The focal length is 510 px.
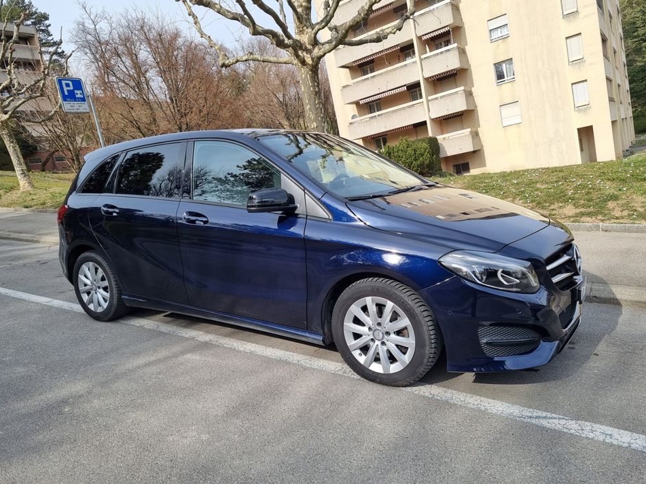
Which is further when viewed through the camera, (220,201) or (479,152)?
(479,152)

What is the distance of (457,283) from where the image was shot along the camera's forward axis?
3009mm

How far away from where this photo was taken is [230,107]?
33.3 meters

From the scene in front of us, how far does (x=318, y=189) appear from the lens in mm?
3648

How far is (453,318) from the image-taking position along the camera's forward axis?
3.04 meters

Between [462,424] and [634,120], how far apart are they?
6453 centimetres

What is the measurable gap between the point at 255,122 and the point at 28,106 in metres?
15.9

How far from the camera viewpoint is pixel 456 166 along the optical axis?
34.3 metres

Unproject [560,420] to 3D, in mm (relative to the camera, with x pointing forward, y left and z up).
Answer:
(2830, -1306, -982)

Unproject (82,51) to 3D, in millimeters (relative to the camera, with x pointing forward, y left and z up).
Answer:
(31350, 14636, 11574)

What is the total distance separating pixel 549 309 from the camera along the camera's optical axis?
304cm

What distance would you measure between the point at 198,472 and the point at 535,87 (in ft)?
99.7

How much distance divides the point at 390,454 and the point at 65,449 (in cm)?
185

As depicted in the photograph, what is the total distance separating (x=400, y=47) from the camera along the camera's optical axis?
35644mm

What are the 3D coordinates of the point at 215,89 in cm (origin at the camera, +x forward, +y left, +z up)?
(3151, 656, 930)

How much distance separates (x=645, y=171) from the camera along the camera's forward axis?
30.2 feet

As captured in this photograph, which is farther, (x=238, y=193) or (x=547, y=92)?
(x=547, y=92)

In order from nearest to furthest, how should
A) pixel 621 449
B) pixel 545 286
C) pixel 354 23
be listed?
pixel 621 449 → pixel 545 286 → pixel 354 23

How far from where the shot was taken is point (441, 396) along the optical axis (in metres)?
3.19

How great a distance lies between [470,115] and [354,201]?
1237 inches

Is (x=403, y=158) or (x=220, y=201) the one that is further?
(x=403, y=158)

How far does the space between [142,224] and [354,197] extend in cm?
197

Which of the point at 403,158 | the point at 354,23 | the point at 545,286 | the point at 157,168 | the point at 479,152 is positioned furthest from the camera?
the point at 479,152
